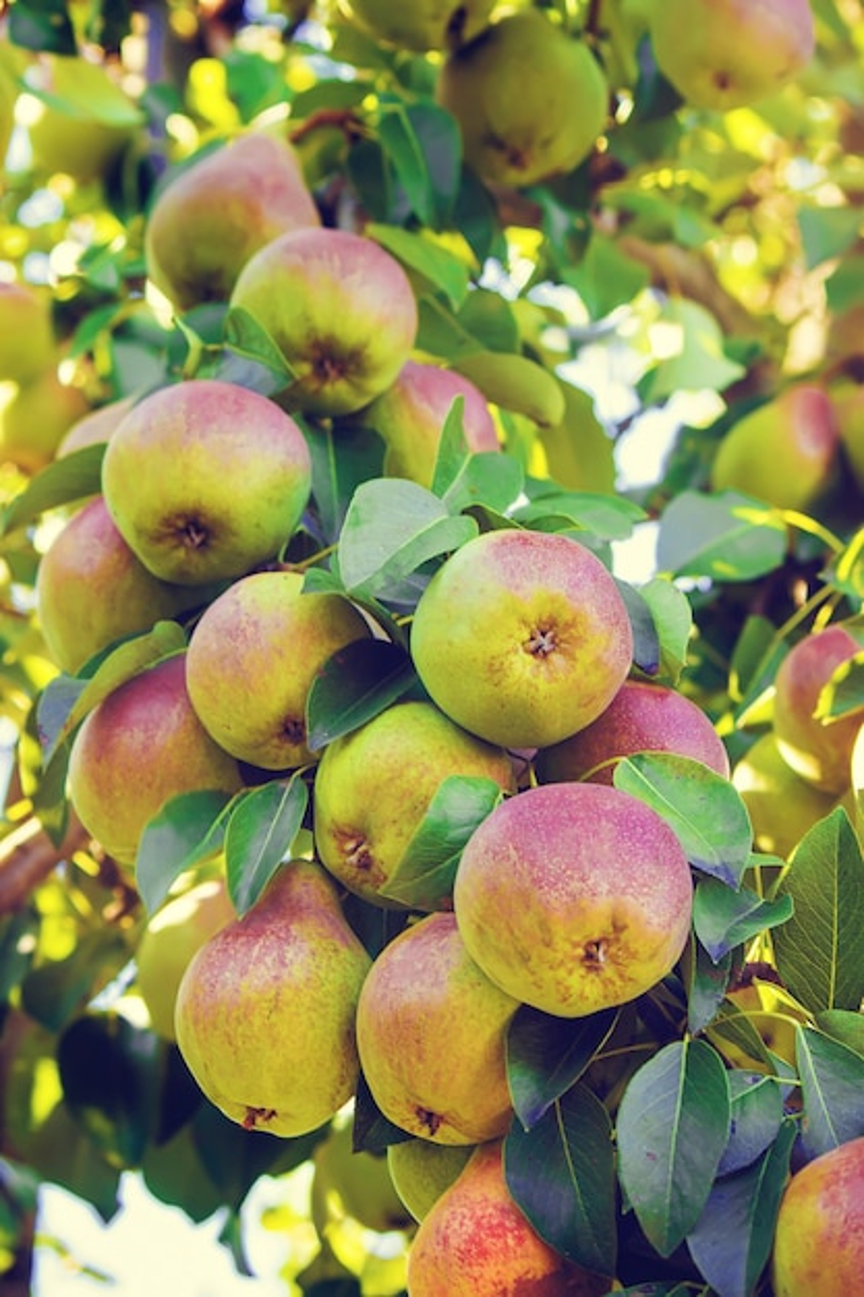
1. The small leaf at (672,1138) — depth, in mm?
765 mm
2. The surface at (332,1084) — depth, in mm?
853 mm
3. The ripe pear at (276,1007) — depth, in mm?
842 mm
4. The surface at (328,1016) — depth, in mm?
849 mm
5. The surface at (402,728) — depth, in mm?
881 mm
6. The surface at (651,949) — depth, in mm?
778 mm
